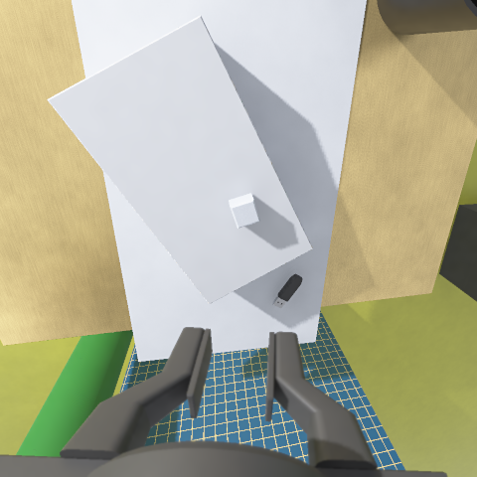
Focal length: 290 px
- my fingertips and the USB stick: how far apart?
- approximately 207 millimeters
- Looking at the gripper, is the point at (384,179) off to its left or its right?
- right
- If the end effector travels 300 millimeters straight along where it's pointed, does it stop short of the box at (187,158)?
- no
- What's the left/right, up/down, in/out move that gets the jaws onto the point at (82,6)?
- left: 120 millimeters / up: 135 millimeters / forward: 171 millimeters
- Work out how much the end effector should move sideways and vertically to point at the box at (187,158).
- left: 50 millimeters / up: 42 millimeters
